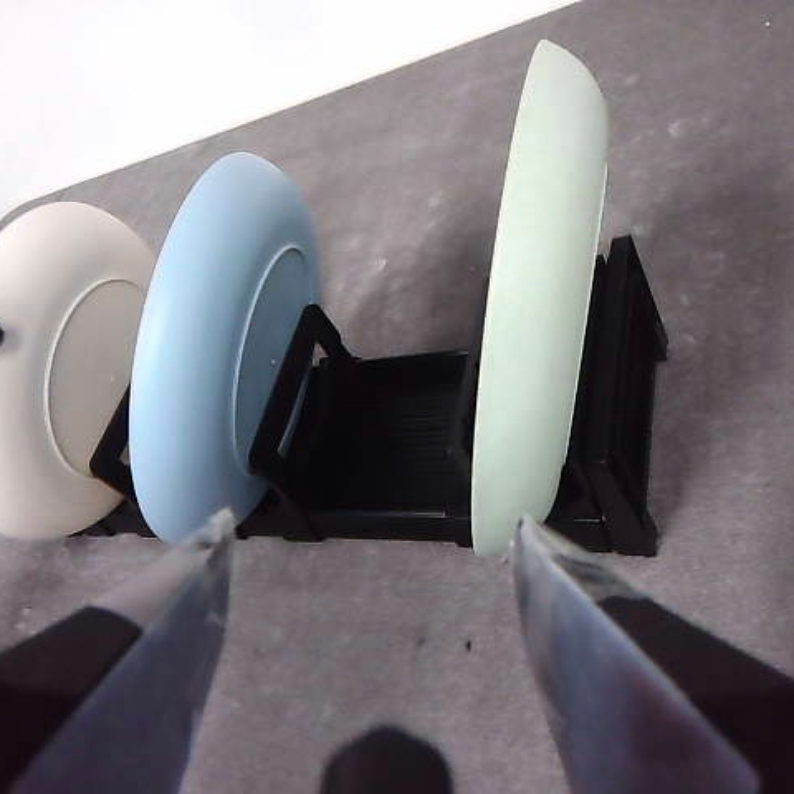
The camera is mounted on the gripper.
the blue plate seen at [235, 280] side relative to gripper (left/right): Left
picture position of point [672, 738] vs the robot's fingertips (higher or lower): Lower
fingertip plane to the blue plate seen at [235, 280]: 18.9 centimeters
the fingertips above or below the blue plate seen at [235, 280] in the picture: Below
